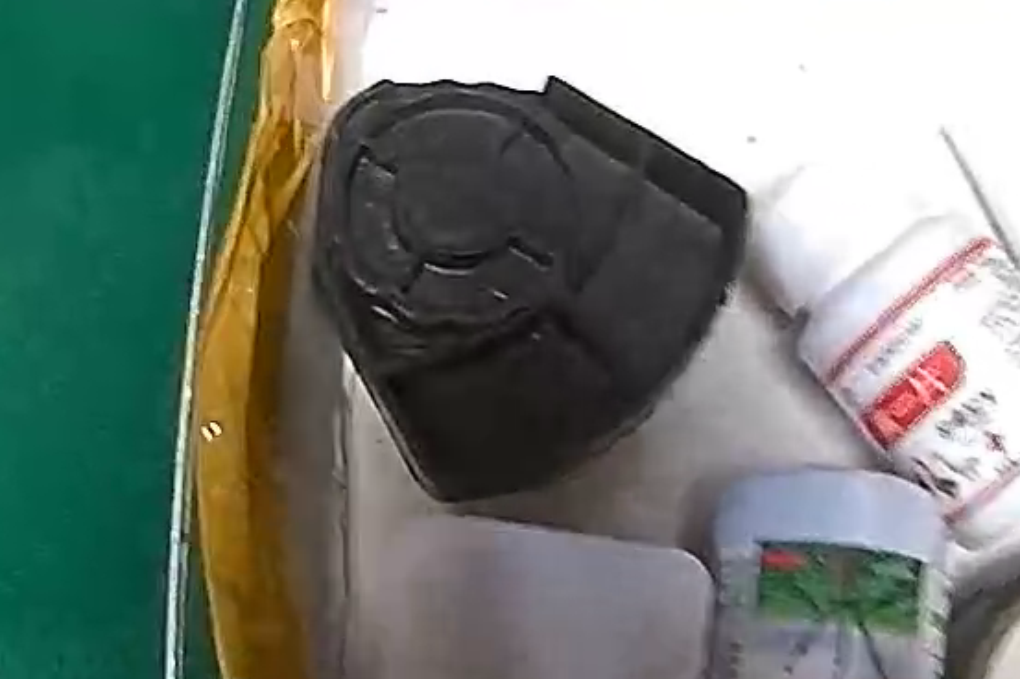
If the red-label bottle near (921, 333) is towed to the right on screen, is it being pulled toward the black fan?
no
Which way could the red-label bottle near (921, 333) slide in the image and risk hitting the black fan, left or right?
left
